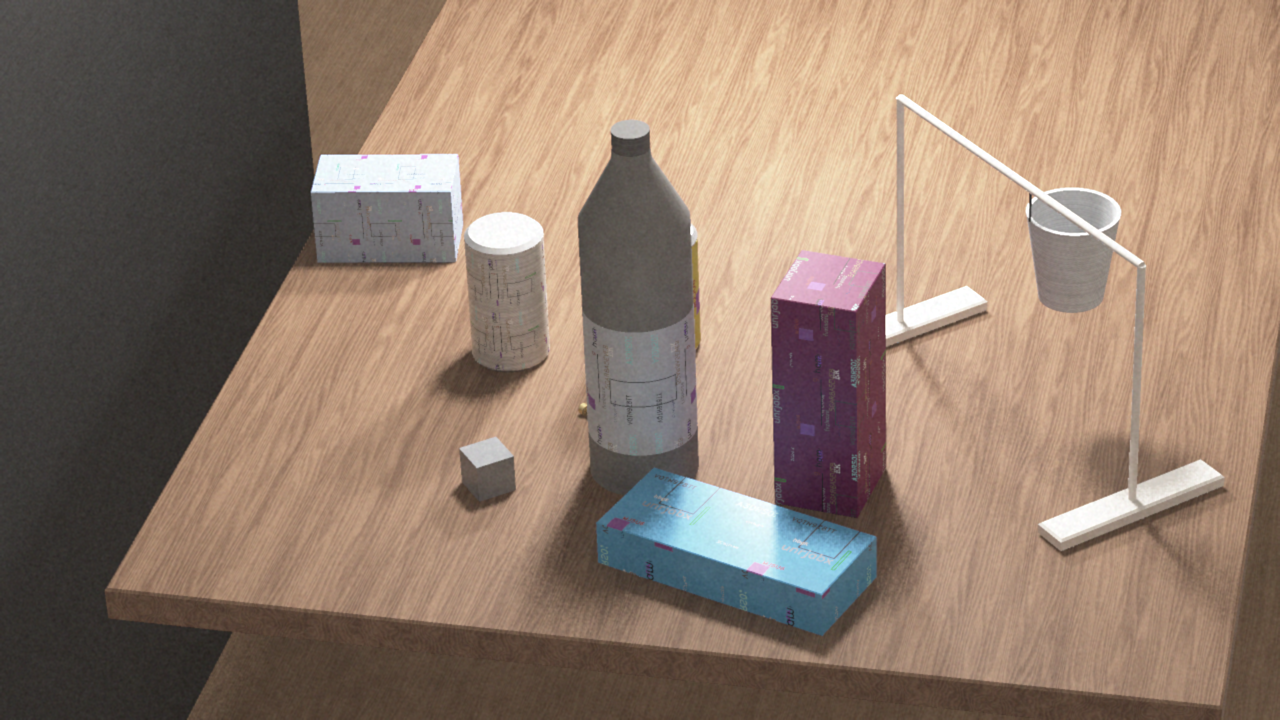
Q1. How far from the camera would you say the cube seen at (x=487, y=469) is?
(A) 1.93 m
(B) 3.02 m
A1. (B)

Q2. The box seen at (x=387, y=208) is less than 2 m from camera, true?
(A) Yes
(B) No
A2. (B)

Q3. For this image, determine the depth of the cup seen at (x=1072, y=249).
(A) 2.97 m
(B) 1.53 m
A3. (A)

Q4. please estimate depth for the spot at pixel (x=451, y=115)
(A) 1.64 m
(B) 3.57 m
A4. (B)

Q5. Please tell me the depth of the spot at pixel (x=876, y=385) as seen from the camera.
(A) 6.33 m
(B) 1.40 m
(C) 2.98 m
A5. (C)

